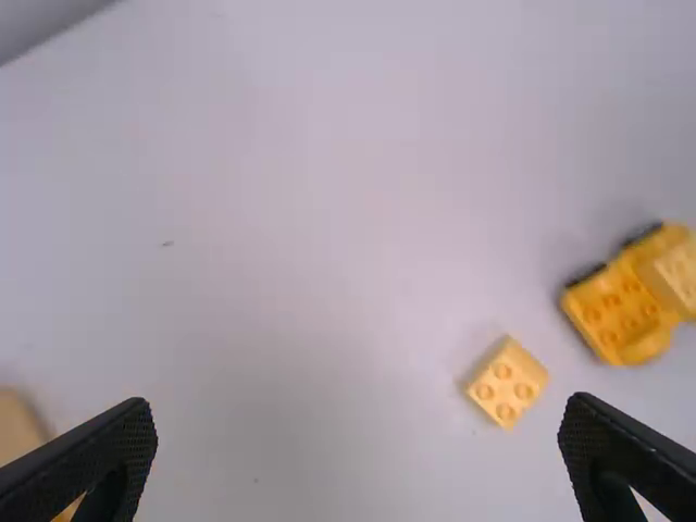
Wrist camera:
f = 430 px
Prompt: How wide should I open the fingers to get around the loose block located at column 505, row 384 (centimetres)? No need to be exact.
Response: roughly 4 centimetres

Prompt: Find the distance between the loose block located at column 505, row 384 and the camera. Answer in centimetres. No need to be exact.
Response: I'd estimate 25 centimetres.

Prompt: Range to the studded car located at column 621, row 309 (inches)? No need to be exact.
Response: That's 10 inches.

